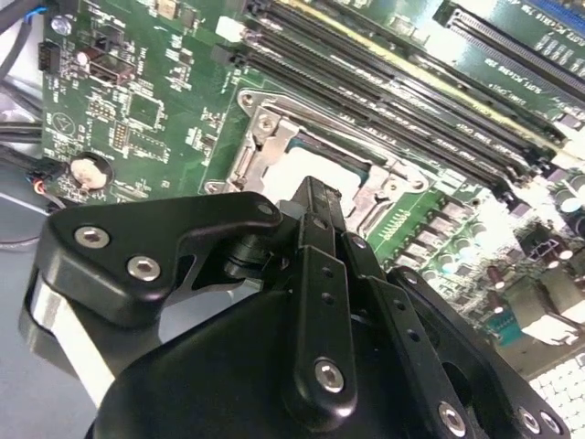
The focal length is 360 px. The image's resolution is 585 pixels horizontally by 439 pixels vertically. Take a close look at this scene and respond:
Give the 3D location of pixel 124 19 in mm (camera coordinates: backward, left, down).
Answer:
(-158, 73, -87)

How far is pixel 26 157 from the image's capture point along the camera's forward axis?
0.230 m

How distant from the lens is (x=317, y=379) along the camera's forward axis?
0.063 metres

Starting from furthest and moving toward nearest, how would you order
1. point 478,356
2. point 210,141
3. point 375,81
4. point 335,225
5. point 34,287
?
point 210,141
point 375,81
point 335,225
point 478,356
point 34,287

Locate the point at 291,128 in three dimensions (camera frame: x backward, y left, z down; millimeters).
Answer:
(-171, 0, -42)

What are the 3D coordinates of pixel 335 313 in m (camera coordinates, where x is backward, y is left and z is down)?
(-0.081, -0.010, 0.022)

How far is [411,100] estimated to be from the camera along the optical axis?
16.1 cm

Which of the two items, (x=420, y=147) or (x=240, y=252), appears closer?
(x=240, y=252)

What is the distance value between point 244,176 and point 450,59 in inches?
4.29

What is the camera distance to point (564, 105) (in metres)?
0.154

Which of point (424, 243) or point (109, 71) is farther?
point (424, 243)

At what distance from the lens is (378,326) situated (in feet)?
0.298

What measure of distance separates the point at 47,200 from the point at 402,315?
0.753ft

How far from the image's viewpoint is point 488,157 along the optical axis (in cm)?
17.0

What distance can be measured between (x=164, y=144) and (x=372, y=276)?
0.451 feet

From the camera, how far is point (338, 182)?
18.5 centimetres

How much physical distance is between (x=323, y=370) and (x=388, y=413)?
0.018 metres

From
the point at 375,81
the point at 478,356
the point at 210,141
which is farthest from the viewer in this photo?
the point at 210,141

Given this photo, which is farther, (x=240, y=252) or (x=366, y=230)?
(x=366, y=230)

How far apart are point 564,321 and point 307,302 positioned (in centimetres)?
18.6

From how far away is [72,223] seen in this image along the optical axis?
0.073m

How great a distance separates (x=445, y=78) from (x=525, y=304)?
0.138 m

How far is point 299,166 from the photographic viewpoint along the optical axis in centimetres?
18.2
